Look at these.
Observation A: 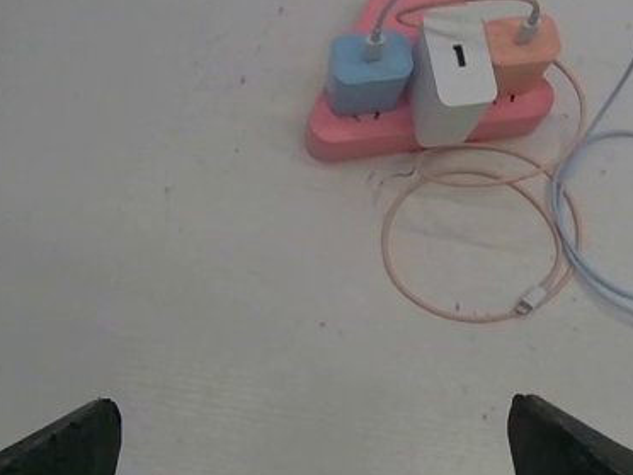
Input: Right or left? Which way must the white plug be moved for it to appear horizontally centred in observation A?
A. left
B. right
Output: A.
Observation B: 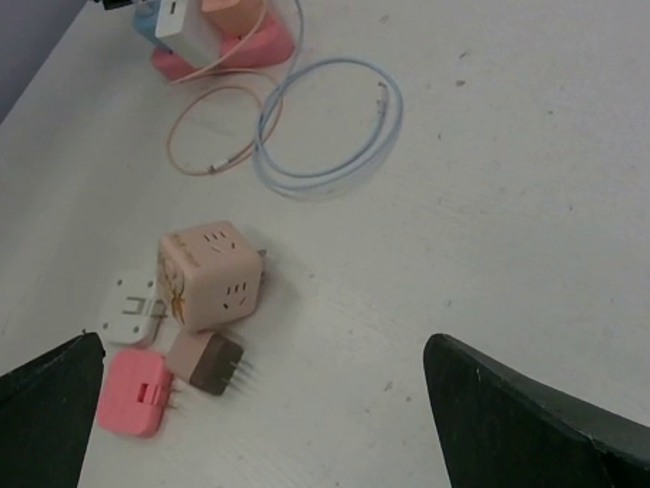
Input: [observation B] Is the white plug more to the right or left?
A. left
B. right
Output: A.
